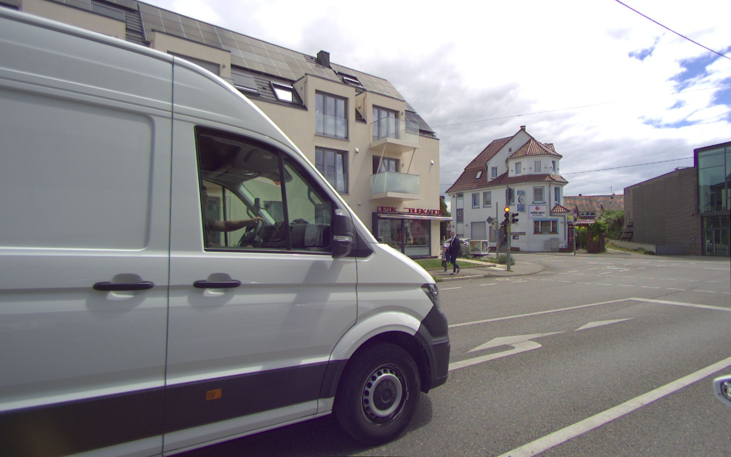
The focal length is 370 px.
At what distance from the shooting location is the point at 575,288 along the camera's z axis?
11594 mm

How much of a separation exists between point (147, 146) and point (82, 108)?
1487 millimetres

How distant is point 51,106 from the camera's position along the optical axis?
1.84 meters

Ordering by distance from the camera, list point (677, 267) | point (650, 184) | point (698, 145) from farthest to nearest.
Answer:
point (650, 184)
point (698, 145)
point (677, 267)

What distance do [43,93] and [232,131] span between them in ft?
2.90

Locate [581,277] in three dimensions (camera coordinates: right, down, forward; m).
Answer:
(8.55, 1.77, 15.01)

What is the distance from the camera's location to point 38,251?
1.74m

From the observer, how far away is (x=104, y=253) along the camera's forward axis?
1.87 meters

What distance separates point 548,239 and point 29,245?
1711 inches

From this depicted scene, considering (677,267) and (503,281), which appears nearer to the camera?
(503,281)

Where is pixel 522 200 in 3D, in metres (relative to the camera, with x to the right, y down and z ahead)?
(16.92, -3.28, 41.20)

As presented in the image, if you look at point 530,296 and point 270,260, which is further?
point 530,296

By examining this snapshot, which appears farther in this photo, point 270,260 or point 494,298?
point 494,298

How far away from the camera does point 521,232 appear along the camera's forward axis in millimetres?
41266

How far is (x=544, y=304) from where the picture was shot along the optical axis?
878 centimetres

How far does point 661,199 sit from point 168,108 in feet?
159

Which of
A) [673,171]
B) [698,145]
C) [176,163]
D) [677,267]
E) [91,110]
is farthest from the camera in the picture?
[673,171]

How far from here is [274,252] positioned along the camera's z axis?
2.38 meters

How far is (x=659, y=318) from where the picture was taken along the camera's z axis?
22.8ft

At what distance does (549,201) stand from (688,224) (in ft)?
41.0

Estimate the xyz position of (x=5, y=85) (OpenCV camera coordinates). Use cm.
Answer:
(-169, -65, 174)

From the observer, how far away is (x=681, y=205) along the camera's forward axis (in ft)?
121

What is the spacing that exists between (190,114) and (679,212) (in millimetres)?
47314
